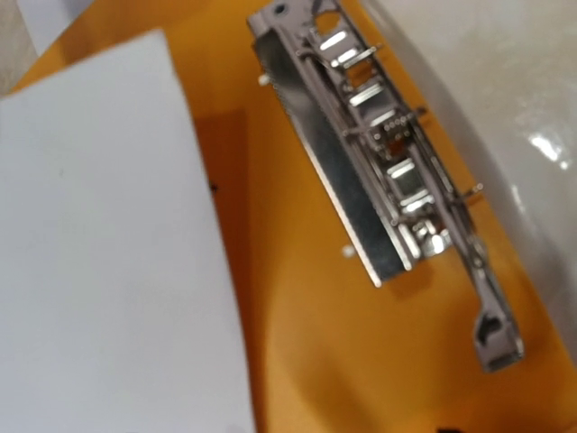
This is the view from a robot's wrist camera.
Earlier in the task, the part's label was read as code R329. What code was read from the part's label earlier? The code read from the label was R329.
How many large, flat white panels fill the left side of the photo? There is one large, flat white panel.
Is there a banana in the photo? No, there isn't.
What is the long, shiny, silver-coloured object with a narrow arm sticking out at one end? It is a metal clip-like mechanism.
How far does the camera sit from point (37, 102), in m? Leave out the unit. 0.130
